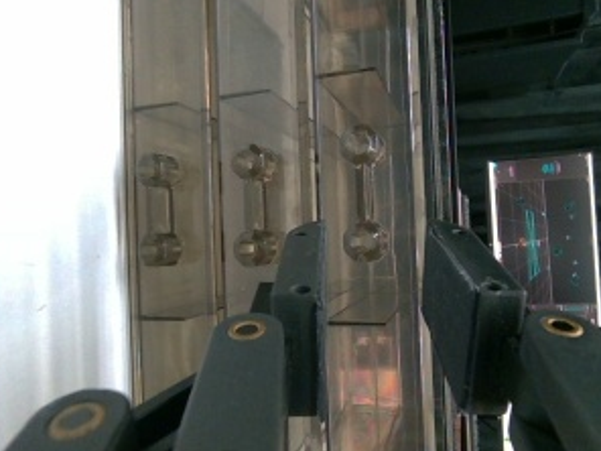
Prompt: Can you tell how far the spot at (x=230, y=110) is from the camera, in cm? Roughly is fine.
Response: The spot at (x=230, y=110) is at a depth of 14 centimeters.

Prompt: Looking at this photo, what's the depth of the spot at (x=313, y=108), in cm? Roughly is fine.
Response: Along the camera's viewing axis, the spot at (x=313, y=108) is 11 centimeters out.

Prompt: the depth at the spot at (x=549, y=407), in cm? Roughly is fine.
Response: Relative to the camera, the spot at (x=549, y=407) sits at a depth of 6 centimeters.

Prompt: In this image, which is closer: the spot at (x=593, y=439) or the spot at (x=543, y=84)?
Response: The nearer to the camera, of the spot at (x=593, y=439) and the spot at (x=543, y=84), is the spot at (x=593, y=439).

